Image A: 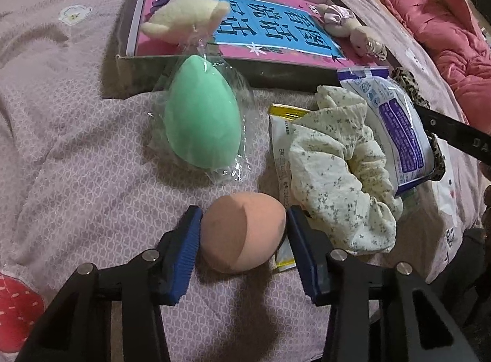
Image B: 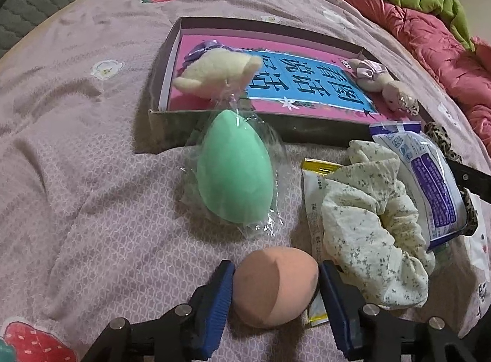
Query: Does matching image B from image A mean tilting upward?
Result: Yes.
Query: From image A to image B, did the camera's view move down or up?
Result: Up.
